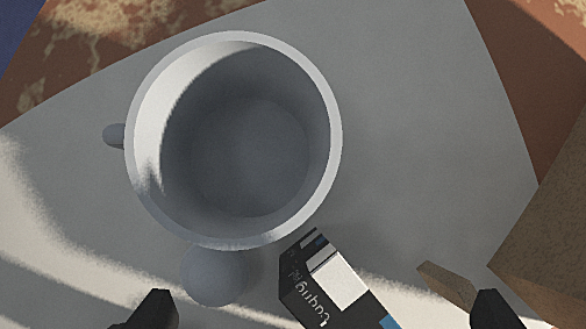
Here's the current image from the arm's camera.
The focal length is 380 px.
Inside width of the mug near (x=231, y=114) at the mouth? About 3.2 in.
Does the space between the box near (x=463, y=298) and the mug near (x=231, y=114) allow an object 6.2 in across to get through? No.
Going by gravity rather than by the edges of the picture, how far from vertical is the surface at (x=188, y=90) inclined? About 1°.
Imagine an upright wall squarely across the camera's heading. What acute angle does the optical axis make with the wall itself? About 4°.
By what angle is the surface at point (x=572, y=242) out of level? About 90°.
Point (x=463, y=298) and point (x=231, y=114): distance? About 7.2 in.
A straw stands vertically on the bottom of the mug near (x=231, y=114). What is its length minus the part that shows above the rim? About 3.8 in.
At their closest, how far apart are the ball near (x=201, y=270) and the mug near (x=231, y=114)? About 0.4 in.
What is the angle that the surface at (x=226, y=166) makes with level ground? About 0°.
